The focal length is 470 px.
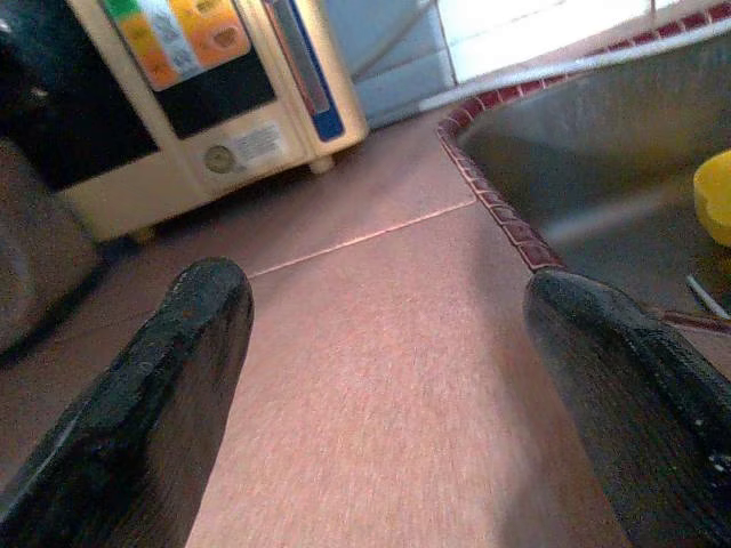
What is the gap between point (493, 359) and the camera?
141mm

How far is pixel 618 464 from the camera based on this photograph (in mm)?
71

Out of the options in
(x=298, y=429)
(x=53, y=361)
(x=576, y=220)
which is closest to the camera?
(x=298, y=429)

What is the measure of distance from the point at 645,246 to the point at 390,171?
9.47 inches

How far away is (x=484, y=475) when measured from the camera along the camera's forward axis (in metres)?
0.111

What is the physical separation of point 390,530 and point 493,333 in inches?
2.70

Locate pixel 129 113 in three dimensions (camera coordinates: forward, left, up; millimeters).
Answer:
(294, 154, 102)

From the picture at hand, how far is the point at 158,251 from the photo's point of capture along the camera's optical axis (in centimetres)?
34.1

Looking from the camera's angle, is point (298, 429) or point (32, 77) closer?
point (298, 429)

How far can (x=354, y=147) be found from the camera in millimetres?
388

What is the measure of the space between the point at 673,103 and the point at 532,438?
393mm

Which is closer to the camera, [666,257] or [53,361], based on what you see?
[53,361]

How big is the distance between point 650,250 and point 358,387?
34.1 cm

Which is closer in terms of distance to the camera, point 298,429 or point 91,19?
point 298,429

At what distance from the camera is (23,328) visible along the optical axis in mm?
265

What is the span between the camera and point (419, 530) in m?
0.106

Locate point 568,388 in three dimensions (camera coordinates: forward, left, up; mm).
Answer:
(86, -37, -21)

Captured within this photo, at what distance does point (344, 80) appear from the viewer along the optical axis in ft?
1.000

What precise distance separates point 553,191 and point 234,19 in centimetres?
29.4

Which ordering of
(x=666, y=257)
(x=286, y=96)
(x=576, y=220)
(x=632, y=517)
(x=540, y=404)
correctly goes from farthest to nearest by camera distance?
(x=576, y=220) > (x=666, y=257) > (x=286, y=96) > (x=540, y=404) > (x=632, y=517)

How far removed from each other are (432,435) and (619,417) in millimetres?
64

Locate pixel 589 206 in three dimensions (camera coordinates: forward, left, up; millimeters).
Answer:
(425, -201, 62)

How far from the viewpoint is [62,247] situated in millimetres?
298
